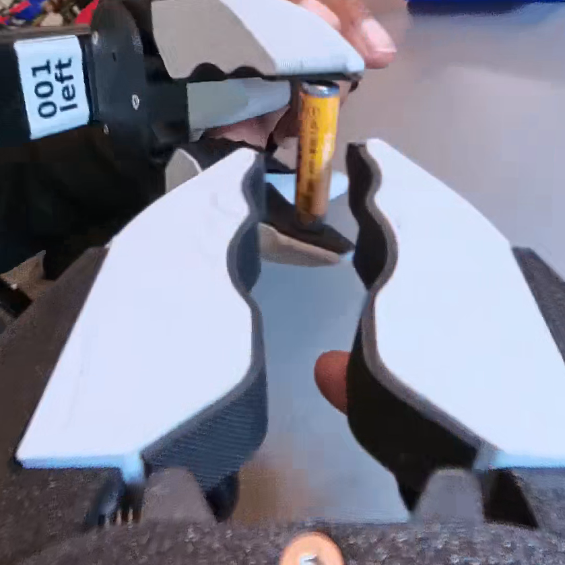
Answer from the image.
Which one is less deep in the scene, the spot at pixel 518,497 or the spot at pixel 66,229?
The spot at pixel 518,497.

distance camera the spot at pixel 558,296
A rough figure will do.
0.08 metres.

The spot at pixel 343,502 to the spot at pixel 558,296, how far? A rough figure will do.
0.14 metres.

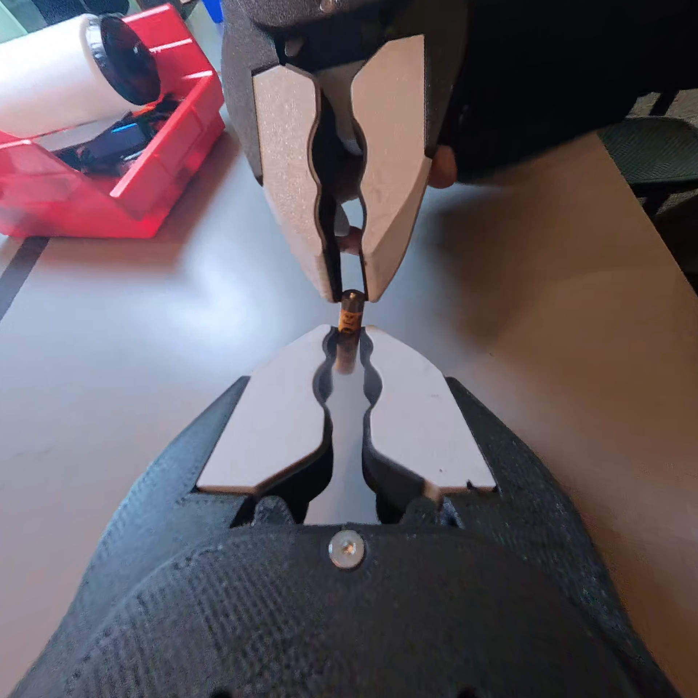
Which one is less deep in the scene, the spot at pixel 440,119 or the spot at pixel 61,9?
The spot at pixel 440,119.

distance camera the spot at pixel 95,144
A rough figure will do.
0.29 metres.

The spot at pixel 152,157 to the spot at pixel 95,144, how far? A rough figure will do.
0.07 metres.

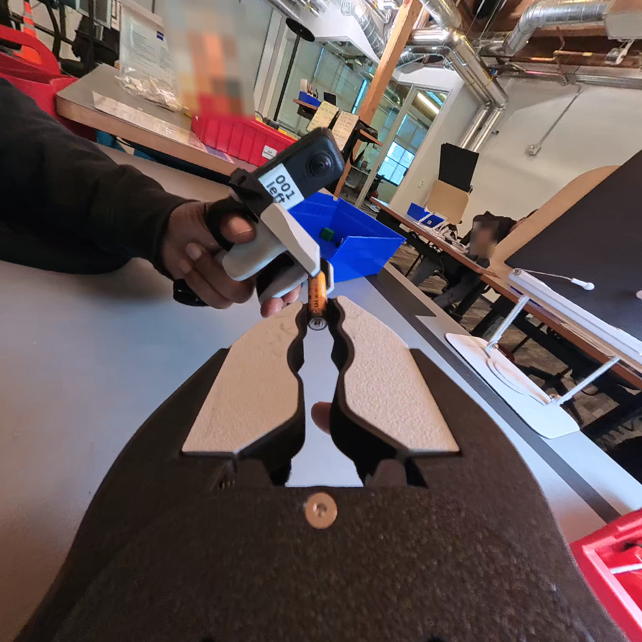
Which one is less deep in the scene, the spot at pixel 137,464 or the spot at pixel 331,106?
The spot at pixel 137,464.

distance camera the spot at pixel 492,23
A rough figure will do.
3.55 metres.

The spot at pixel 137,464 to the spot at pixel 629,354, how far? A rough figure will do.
0.51 metres.

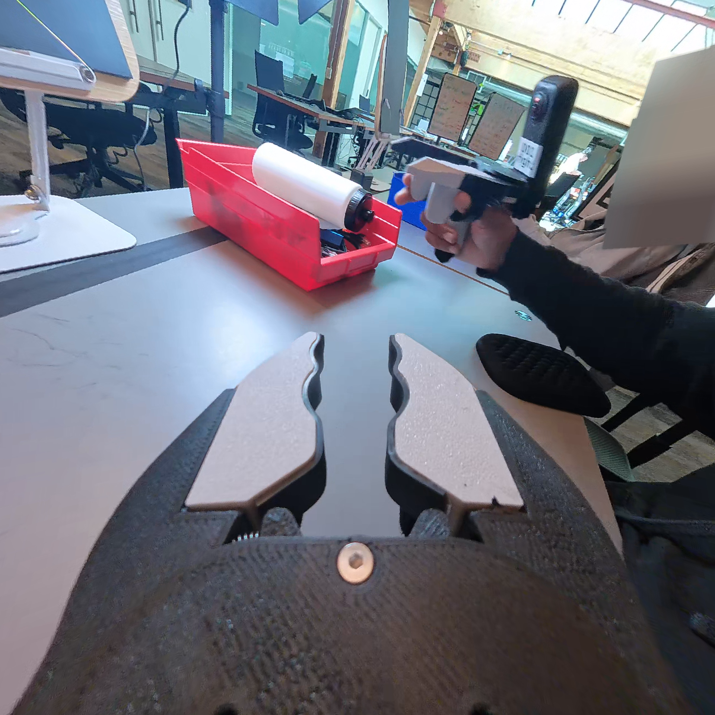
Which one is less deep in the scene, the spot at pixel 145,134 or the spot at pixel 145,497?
The spot at pixel 145,497.

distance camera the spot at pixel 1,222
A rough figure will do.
0.33 metres.

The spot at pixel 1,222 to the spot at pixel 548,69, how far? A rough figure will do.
7.35 metres.

